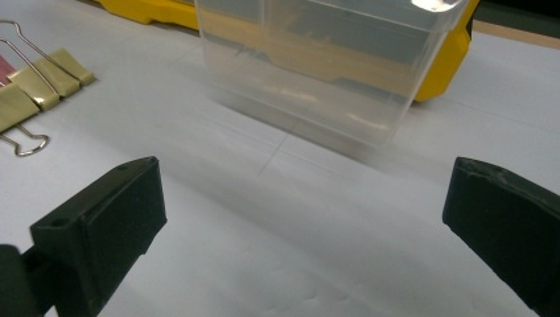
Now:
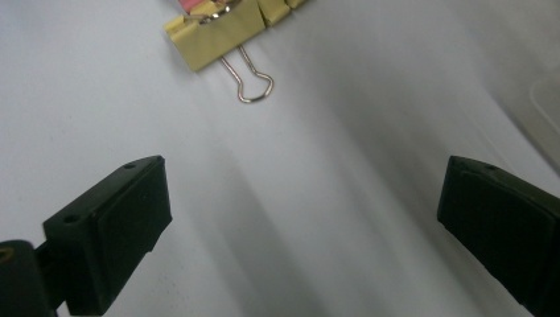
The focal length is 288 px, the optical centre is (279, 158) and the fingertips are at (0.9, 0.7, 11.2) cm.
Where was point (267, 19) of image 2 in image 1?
[39, 103]
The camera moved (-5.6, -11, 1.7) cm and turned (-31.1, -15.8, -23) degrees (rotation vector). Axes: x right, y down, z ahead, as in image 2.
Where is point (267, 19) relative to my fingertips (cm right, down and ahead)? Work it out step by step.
Same point in image 1: (39, 103)
Lens distortion: small
Without the rotation = (39, 103) rotated by (31.1, 15.8, 23) degrees = (167, -170)
Parallax in y = -170 - 19 = -189 px
Pixels from centre = -170 - 158 = -328 px
Depth = (focal length * move down - pixels from centre * move ahead) / parallax = (288 * (-11) - (-328) * 1.7) / (-189) = (-3168 - (-557.6)) / (-189) = -2610.4 / (-189) = 13.8 cm
Right of the camera = (x - centre x) * depth / focal length = (267 - 279) * 13.8 / 288 = -0.6 cm
Down from the camera = (y - centre y) * depth / focal length = (19 - 158) * 13.8 / 288 = -6.7 cm
From the fingertips = (right, down, depth) - fingertips = (-0.6, -6.7, 13.8) - (0.9, 0.7, 11.2) = (-1.5, -7.4, 2.6) cm
Between the fingers? no
